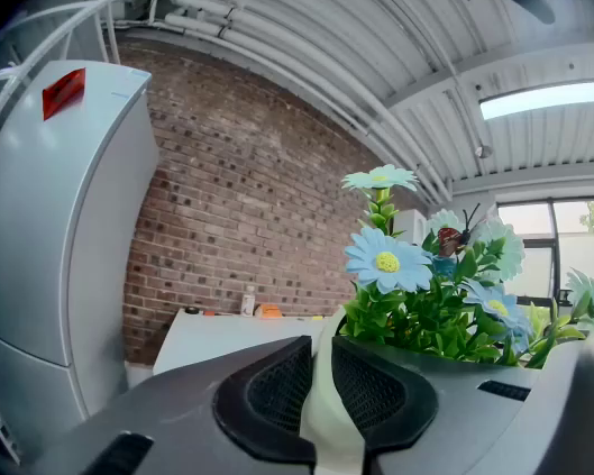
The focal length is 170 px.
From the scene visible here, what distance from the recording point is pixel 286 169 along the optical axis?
1.206 meters

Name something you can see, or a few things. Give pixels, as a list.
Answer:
- grey fridge (49, 225)
- flowers (431, 290)

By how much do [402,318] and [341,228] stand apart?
135.2cm

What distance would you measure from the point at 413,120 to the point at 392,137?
41.1 centimetres

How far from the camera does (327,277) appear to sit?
4.304 feet

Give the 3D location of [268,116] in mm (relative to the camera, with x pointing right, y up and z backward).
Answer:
(-225, 914, -1159)

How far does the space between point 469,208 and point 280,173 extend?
8.937 feet

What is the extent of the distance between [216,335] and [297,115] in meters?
1.600

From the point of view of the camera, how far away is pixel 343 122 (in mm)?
1518

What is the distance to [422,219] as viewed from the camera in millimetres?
1599

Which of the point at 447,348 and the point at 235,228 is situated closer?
the point at 447,348

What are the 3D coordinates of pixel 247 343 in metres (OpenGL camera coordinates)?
(-0.208, -0.419, -0.603)

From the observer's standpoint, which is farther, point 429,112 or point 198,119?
point 429,112

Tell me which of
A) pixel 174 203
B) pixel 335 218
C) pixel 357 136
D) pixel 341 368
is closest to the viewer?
pixel 341 368

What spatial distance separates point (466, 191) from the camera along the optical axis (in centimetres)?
184.3

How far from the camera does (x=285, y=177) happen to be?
1197 mm

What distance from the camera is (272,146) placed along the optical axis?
116.0cm

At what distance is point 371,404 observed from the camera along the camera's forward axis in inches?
2.04
